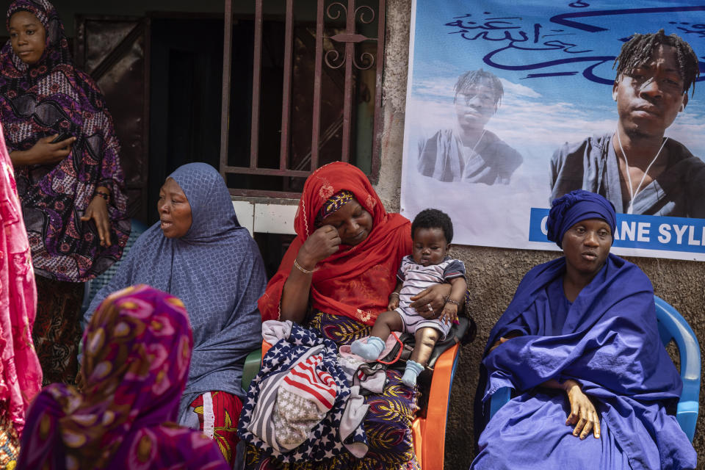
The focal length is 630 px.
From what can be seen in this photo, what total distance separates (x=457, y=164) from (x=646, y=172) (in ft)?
3.40

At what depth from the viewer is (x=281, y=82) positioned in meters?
5.94

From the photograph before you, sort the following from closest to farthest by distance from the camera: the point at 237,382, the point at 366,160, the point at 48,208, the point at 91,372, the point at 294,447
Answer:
the point at 91,372 < the point at 294,447 < the point at 237,382 < the point at 48,208 < the point at 366,160

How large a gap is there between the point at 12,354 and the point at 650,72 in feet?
11.0

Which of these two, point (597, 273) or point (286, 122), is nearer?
point (597, 273)

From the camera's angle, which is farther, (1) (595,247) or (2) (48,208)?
(2) (48,208)

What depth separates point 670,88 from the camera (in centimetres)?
346

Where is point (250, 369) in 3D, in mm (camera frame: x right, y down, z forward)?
(-471, 620, 2932)

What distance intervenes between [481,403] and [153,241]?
184 centimetres

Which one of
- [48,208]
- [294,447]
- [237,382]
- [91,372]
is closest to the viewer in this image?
[91,372]

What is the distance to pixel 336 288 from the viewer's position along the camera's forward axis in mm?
3211

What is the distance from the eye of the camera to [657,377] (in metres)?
2.63

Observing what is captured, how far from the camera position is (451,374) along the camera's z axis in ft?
9.12

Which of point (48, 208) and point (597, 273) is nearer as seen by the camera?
point (597, 273)

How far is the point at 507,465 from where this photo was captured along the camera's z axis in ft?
7.92

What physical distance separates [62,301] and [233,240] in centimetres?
133

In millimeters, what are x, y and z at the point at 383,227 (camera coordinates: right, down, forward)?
(162, -40, 3279)

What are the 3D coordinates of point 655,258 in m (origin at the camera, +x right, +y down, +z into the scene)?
(1.68, 0.13, 3.52)

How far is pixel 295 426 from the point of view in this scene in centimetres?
251

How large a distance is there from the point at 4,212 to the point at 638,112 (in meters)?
3.13

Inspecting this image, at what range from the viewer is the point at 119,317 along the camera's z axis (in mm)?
1383

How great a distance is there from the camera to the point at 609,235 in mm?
2869

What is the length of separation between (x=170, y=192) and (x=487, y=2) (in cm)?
203
